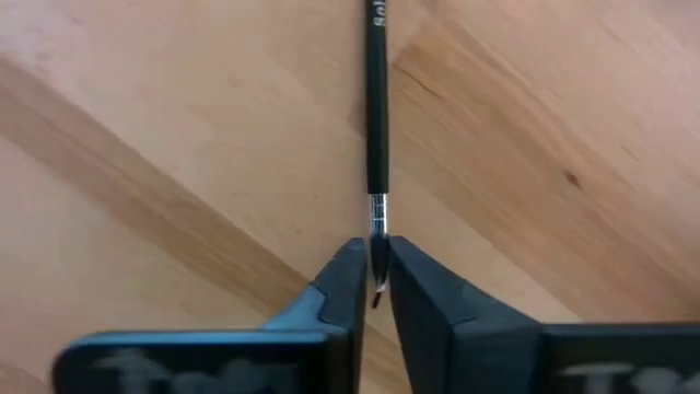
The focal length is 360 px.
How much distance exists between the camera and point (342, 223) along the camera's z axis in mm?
82

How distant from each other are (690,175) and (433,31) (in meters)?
0.070

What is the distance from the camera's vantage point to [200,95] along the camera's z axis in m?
0.079

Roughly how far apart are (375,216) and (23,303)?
8.4cm

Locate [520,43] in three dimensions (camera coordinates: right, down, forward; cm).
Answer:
(3.9, -3.4, 8.0)

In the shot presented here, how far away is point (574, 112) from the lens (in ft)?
0.267

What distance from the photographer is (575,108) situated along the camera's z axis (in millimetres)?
81

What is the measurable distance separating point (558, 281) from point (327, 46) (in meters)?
0.076

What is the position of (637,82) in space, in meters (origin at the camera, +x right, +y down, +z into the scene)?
(0.067, -0.026, 0.081)

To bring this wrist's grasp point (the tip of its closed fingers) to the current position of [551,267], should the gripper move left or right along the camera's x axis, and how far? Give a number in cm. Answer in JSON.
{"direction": "right", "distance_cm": 3.8}

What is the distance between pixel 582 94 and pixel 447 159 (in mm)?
34

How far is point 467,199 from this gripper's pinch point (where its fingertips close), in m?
0.036

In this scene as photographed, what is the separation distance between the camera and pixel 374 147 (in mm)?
77

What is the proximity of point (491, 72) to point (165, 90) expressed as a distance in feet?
0.240

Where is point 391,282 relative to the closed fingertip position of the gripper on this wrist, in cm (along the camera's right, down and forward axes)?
(0.0, 0.3, -2.5)

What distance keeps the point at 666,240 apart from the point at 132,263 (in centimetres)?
12.6

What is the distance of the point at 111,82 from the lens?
0.078 metres

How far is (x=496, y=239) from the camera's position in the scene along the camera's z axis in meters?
0.083

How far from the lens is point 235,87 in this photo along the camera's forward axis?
78mm

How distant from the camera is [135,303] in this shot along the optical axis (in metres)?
0.082

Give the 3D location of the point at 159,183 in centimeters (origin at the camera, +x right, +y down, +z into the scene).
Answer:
(-4.3, -0.2, 8.0)
